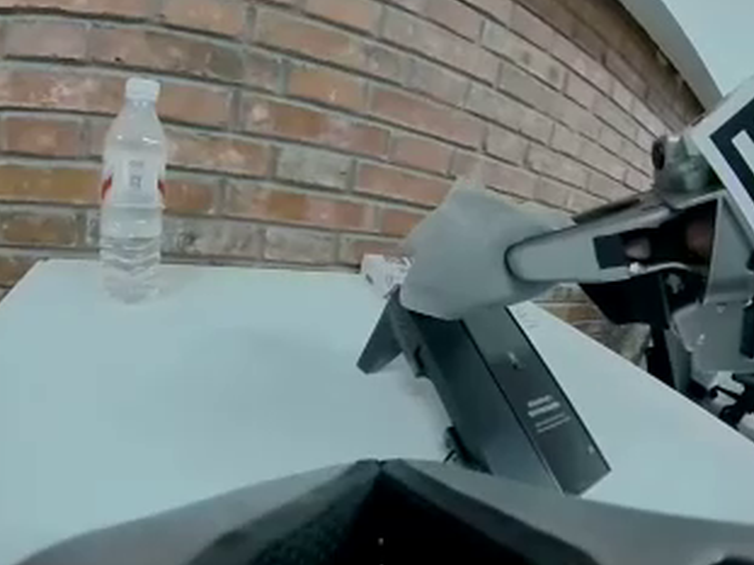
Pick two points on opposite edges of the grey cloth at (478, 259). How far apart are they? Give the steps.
Real span ≈ 9.2 cm
Edges: (461, 317), (498, 196)
Span in the image = √((498 − 461)² + (317 − 196)²) = 127 px
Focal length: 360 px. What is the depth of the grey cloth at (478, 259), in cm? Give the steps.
Distance = focal length × real span ÷ span in the image = 360 × 9.2 ÷ 127 = 26.1 cm
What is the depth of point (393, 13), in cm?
47.3
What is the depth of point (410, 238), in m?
0.270
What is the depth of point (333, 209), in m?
0.558
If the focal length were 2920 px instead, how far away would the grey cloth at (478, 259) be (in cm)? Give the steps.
Distance = focal length × real span ÷ span in the image = 2920 × 9.2 ÷ 127 = 211.5 cm
